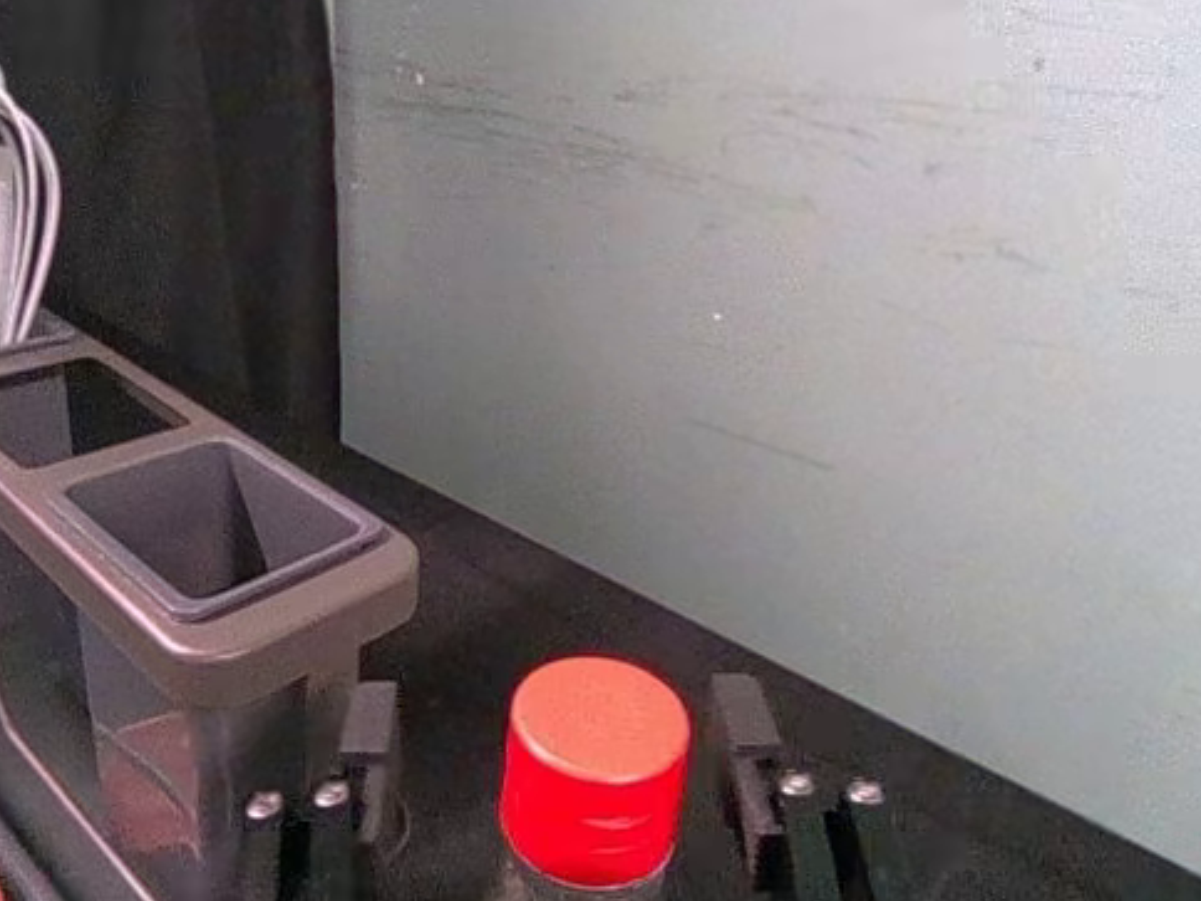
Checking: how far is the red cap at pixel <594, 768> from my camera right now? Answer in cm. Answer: 14.6 cm
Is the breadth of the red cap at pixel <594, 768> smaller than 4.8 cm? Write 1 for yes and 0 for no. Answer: 1
